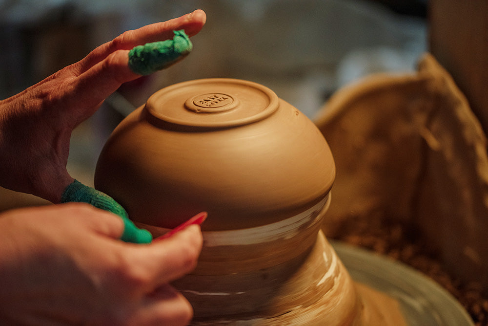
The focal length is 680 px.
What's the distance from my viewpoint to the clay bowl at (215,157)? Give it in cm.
37.1 cm

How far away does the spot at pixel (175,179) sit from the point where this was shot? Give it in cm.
36.8 cm

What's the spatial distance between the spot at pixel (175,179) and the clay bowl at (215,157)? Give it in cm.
2.5 cm

